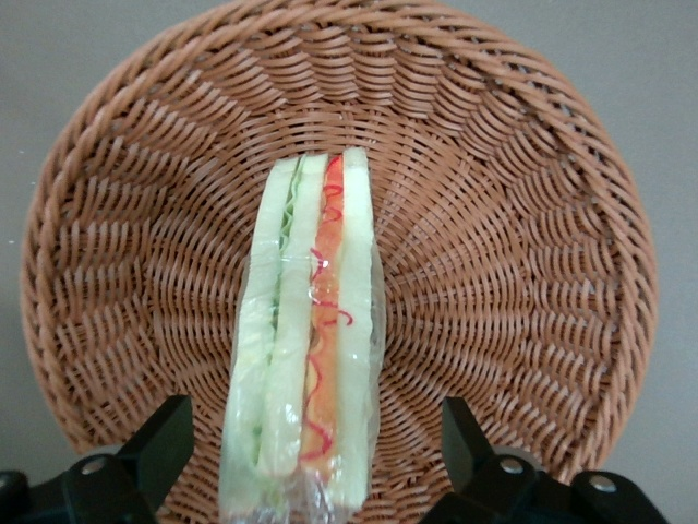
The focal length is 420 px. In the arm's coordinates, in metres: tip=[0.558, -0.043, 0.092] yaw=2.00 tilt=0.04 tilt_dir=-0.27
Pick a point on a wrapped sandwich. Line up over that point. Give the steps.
Wrapped sandwich: pixel (311, 349)
Spot straight below the gripper: (320, 403)
Gap right in the image: about -0.001 m
Gap up in the image: about 0.027 m
Image right, in the arm's axes = (cos(yaw), sin(yaw)) = (cos(2.00), sin(2.00)) = (-0.416, 0.909)
Image up, in the arm's axes = (-sin(yaw), cos(yaw)) = (-0.909, -0.416)
Move = gap right * image right + gap up * image up = -0.001 * (-0.416, 0.909) + 0.027 * (-0.909, -0.416) = (-0.024, -0.012) m
New position = tip + move = (0.558, -0.043) + (-0.024, -0.012) = (0.534, -0.055) m
Length of the move = sqrt((-0.024)^2 + (-0.012)^2) = 0.027 m
Already lined up (within 0.02 m)? 0.027 >= 0.02, so no
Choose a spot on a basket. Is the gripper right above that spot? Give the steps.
Basket: pixel (513, 218)
Spot straight below the gripper: (320, 403)
Gap right in the image: about 0.098 m
Gap up in the image: about 0.063 m
Image right, in the arm's axes = (cos(yaw), sin(yaw)) = (cos(2.00), sin(2.00)) = (-0.416, 0.909)
Image up, in the arm's axes = (-sin(yaw), cos(yaw)) = (-0.909, -0.416)
Move = gap right * image right + gap up * image up = 0.098 * (-0.416, 0.909) + 0.063 * (-0.909, -0.416) = (-0.098, 0.063) m
New position = tip + move = (0.558, -0.043) + (-0.098, 0.063) = (0.460, 0.020) m
Length of the move = sqrt((-0.098)^2 + 0.063^2) = 0.117 m
Lined up (within 0.02 m)? 0.117 >= 0.02, so no
